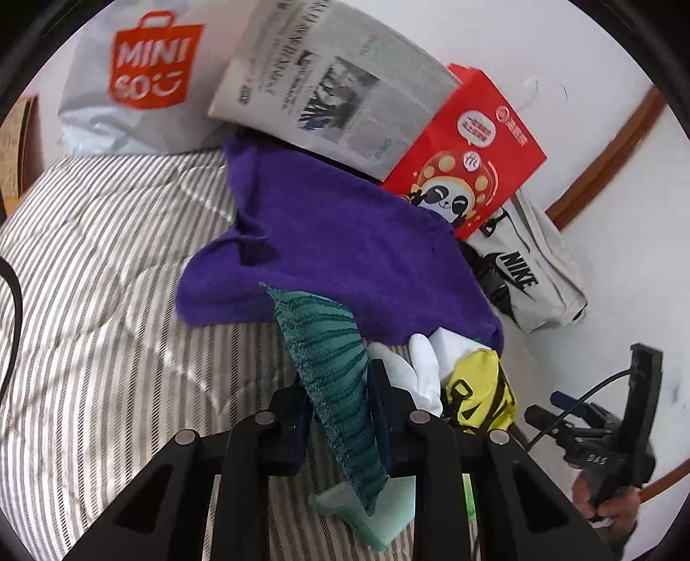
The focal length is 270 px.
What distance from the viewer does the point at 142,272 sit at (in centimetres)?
14.9

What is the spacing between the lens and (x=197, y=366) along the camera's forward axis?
5.56 inches

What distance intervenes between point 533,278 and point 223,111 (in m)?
0.561

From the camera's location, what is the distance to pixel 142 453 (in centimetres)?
9.3

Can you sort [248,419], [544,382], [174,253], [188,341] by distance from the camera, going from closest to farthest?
[248,419], [188,341], [174,253], [544,382]

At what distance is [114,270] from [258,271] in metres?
0.113

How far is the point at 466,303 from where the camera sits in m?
0.345

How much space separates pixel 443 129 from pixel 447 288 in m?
0.232

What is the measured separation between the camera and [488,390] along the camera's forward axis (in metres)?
0.188

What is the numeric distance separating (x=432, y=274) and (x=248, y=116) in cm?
30.5

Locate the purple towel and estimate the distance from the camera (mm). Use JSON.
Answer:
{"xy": [327, 241], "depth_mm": 267}

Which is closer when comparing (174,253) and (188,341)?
(188,341)

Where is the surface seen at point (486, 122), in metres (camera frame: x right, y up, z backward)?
(0.212, 0.259, -0.279)

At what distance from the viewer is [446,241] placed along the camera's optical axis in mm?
401

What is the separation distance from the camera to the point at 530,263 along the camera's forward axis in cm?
42.3

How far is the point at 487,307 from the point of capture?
1.078 feet

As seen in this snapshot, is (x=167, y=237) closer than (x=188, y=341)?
No

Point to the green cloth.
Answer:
(332, 367)

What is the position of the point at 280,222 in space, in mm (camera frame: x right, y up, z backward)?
(-59, 75, -246)
